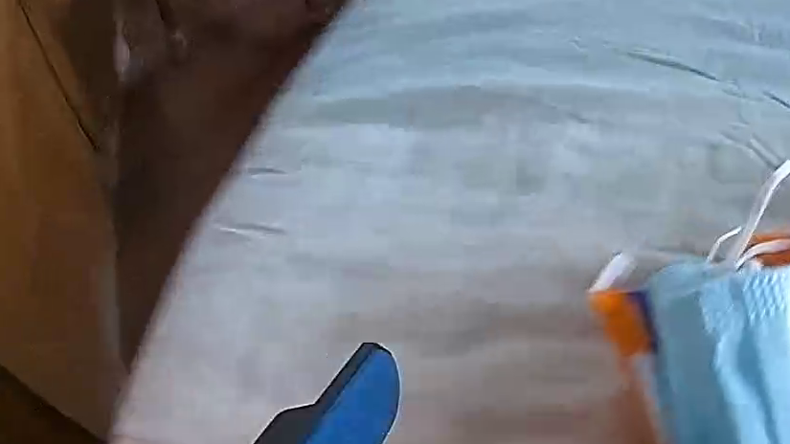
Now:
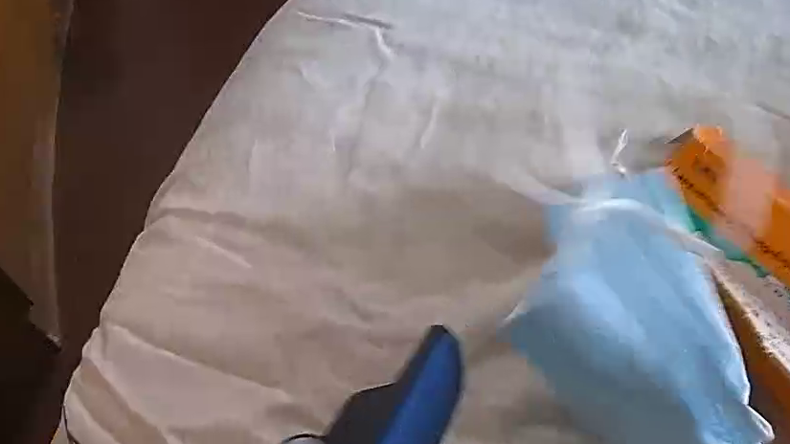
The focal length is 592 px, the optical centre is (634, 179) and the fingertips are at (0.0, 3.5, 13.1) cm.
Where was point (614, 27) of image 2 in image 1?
[512, 183]
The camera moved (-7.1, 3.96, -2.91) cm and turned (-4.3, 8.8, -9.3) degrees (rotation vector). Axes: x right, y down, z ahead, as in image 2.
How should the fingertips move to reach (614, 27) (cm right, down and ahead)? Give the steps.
Same point in image 1: (512, 183)
Lens distortion: small
With the camera's turn undone = (512, 183) rotated by (4.3, -8.8, 9.3) degrees = (418, 109)
Shift in x = 418 - 614 = -196 px
Pixels from centre = 418 - 634 = -216 px
Depth = (focal length * move right - pixels from centre * move ahead) / shift = (592 * (-7.1) - (-216) * (-2.91)) / (-196) = (-4203.2 - 628.56) / (-196) = -4831.76 / (-196) = 24.7 cm
Right of the camera: about -0.9 cm
Down from the camera: about -6.5 cm
From the fingertips = (right, down, depth) - fingertips = (-0.9, -6.5, 24.7) - (0.0, 3.5, 13.1) = (-0.9, -10.0, 11.6) cm
Between the fingers? no
